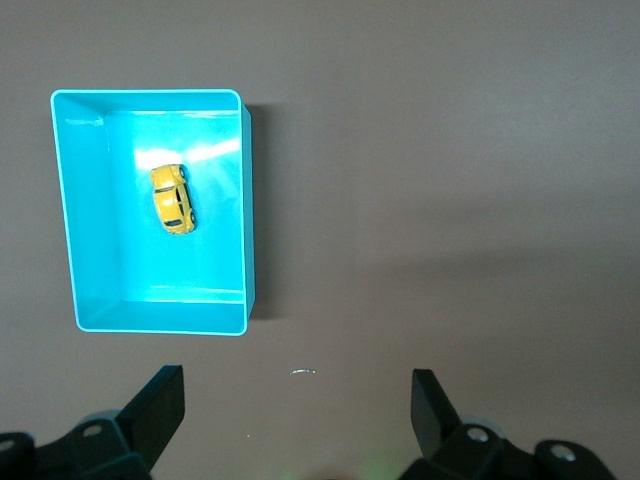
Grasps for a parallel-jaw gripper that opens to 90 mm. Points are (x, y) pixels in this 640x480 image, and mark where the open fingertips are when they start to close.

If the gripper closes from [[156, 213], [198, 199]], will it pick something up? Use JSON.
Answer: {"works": true}

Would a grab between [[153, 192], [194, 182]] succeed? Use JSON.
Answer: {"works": true}

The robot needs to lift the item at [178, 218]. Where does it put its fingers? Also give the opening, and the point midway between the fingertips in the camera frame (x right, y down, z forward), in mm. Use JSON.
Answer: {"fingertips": [[150, 202], [200, 192]], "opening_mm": 81, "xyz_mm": [-226, -72, 591]}

